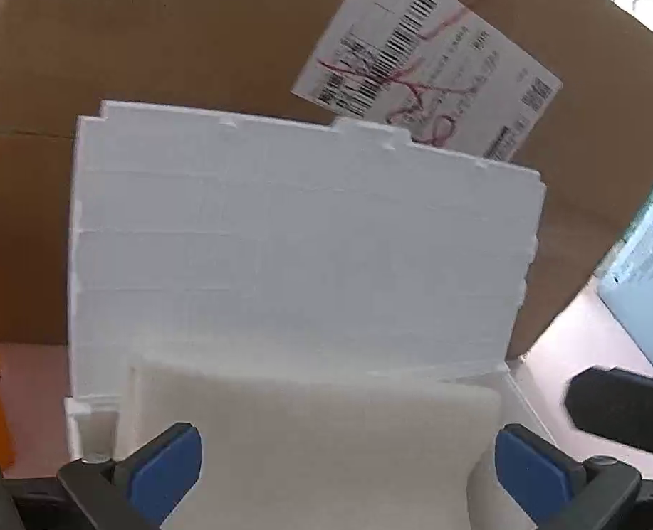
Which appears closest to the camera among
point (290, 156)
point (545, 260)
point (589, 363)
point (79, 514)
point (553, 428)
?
point (79, 514)

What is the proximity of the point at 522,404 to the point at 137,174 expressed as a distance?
0.211 meters

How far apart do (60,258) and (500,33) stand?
0.812 ft

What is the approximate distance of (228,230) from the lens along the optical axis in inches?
7.10

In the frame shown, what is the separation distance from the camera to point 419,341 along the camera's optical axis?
0.237m

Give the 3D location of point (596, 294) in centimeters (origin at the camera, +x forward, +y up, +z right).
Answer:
(62.2, -3.3, 34.5)

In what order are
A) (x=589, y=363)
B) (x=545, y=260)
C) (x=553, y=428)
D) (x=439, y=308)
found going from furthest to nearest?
1. (x=589, y=363)
2. (x=553, y=428)
3. (x=545, y=260)
4. (x=439, y=308)

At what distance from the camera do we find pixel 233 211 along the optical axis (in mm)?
179

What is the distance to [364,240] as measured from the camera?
0.207 metres

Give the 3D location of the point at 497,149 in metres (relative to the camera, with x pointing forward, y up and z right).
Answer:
(0.280, 0.065, 0.093)

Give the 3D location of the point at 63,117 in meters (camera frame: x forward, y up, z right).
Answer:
(0.205, 0.066, -0.114)

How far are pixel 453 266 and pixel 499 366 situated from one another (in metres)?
0.073

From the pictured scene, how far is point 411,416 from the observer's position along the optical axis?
8.96 inches

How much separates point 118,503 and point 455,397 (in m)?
0.188

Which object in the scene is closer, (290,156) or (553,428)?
(290,156)

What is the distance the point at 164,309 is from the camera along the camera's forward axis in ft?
0.581

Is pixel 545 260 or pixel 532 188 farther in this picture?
pixel 545 260

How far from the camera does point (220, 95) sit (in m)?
0.222

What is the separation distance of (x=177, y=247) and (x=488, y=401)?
0.544 feet

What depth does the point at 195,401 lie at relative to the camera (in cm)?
18.6

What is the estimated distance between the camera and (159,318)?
6.98 inches

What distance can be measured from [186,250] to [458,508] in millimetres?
186

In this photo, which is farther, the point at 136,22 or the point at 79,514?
the point at 136,22
